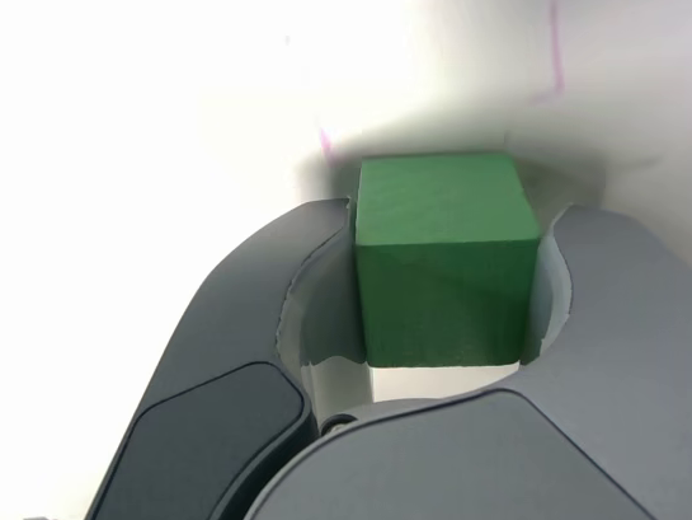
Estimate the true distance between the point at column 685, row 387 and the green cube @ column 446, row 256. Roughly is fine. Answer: 2 inches.
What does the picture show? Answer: A gripper's grey jaws are around a painted block on a pale surface with a few faint marks.
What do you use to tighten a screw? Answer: A screwdriver
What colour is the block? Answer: Green
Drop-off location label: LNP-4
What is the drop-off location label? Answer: LNP-4
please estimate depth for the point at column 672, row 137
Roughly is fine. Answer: 5 inches.
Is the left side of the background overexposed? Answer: Yes, it's washed out to white
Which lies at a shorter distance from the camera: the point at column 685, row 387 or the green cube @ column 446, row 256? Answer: The point at column 685, row 387.
